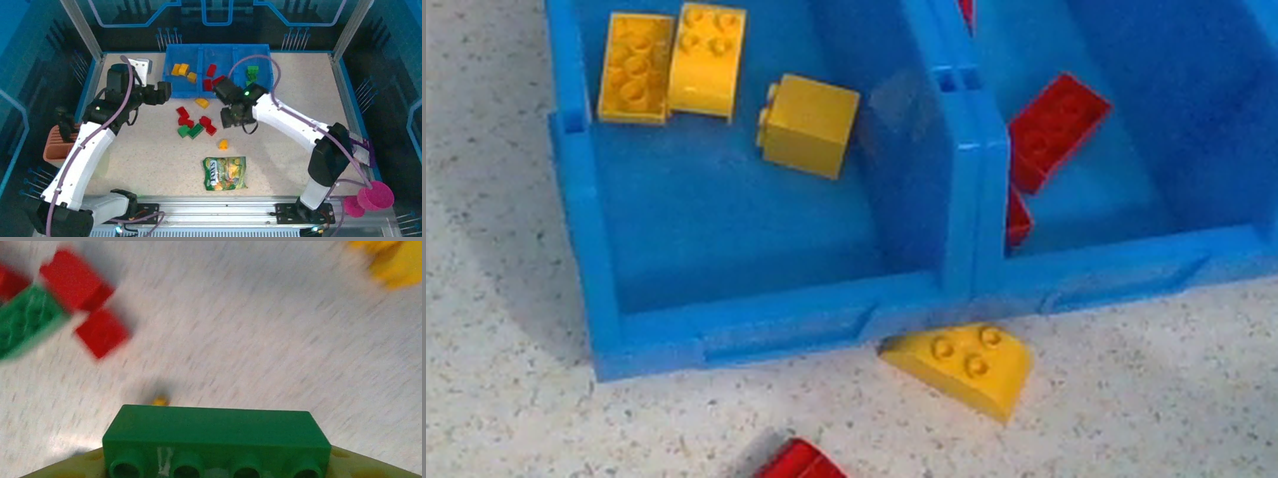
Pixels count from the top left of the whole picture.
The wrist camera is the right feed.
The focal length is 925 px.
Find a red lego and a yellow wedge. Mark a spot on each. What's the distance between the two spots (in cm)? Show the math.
Red lego: pixel (1053, 127), depth ≈ 46.6 cm
Yellow wedge: pixel (971, 363), depth ≈ 39.7 cm
Offset across the image ≈ 12.3 cm
Depth offset = 46.6 − 39.7 = 6.9 cm
Straight-line distance = √(offset across the image² + depth offset²) = √(12.3² + 6.9²) = 14.1 cm
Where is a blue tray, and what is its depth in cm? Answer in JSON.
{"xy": [746, 313], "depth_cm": 36.0}
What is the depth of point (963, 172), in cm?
34.7
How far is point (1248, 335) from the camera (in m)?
0.444
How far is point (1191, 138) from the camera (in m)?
0.445
